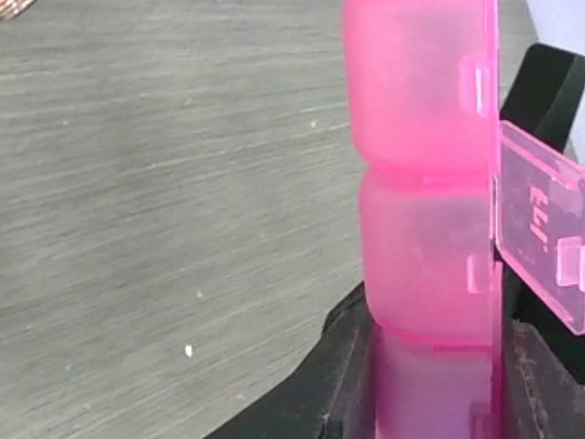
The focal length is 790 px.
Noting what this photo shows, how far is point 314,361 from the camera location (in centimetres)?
11.6

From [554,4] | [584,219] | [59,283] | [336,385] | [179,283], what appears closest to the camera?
[336,385]

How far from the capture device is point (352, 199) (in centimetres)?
51.2

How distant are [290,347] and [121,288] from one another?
0.106 m

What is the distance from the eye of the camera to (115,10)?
42.1cm

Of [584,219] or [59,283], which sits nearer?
[584,219]

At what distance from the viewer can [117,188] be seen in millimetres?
396

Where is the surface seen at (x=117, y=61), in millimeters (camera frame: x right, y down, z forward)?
(-84, -78, 414)

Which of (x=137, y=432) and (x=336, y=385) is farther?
(x=137, y=432)

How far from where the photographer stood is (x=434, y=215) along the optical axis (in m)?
0.115

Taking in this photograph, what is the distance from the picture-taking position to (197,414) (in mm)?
394

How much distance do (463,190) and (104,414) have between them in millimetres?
284

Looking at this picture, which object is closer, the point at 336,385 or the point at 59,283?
the point at 336,385

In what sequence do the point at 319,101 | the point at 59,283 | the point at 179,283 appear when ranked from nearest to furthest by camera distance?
1. the point at 59,283
2. the point at 179,283
3. the point at 319,101

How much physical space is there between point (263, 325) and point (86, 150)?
12.7 centimetres

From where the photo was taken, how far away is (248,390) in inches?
16.41

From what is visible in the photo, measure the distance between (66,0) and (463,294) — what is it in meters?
0.334

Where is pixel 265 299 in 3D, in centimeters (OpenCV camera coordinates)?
(-1.3, 4.4, 44.0)

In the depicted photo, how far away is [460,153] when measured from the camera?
0.364ft

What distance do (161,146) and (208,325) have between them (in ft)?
0.307

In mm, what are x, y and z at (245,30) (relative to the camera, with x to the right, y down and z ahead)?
(-26, -112, 482)

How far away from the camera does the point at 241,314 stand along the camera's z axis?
0.427m

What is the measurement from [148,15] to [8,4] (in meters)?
0.091
